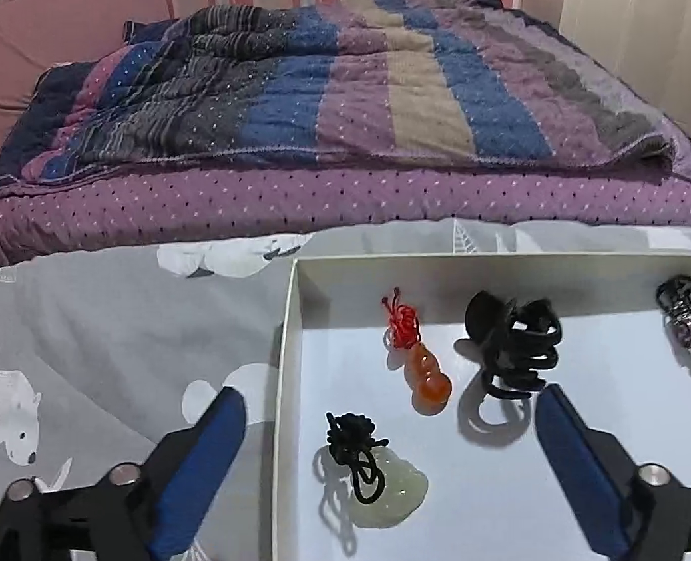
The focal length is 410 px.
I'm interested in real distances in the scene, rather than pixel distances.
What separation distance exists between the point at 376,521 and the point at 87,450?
153 mm

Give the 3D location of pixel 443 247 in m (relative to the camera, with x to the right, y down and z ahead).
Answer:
(0.062, -0.021, 0.259)

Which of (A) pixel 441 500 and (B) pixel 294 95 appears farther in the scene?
(B) pixel 294 95

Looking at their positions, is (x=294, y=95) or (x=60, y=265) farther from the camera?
(x=294, y=95)

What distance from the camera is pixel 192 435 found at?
85 mm

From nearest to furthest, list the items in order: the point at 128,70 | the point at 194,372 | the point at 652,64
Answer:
1. the point at 194,372
2. the point at 128,70
3. the point at 652,64

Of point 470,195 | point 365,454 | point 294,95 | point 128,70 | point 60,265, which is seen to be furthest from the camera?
point 128,70

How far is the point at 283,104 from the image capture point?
88.3 cm

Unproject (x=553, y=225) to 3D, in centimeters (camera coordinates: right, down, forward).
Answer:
(16.0, -4.3, 28.7)

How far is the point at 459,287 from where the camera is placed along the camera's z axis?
0.727ft

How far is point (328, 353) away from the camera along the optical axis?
0.699ft

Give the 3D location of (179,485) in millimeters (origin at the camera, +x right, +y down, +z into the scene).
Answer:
(-35, 42, 73)

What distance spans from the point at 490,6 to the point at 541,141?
5.908 ft

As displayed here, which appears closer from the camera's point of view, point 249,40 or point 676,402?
point 676,402

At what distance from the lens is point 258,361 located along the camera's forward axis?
0.692 ft

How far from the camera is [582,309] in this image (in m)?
0.222

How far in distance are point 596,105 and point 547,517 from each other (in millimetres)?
1123

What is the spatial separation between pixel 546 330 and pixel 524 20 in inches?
84.86

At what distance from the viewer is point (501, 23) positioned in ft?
5.066

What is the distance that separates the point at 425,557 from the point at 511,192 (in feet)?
2.414

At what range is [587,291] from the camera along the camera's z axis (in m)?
0.221

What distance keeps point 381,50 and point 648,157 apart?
0.858 m

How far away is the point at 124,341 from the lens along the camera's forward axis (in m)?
0.218
